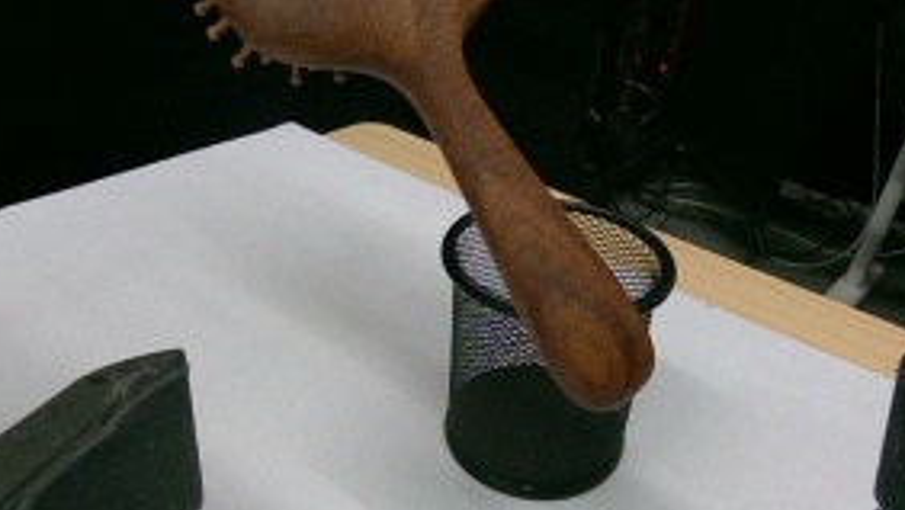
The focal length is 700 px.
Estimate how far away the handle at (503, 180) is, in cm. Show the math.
True span: about 10.0 cm
Endpoints: (434, 56), (627, 400)
Span in the image = sqrt((627 - 434)^2 + (400 - 56)^2) = 394 px
Distance from the camera = focal length * true span / span in the image = 700 * 10.0 / 394 = 17.8 cm
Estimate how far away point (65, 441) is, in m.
0.062
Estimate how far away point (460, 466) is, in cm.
30.7
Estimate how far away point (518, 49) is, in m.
1.716
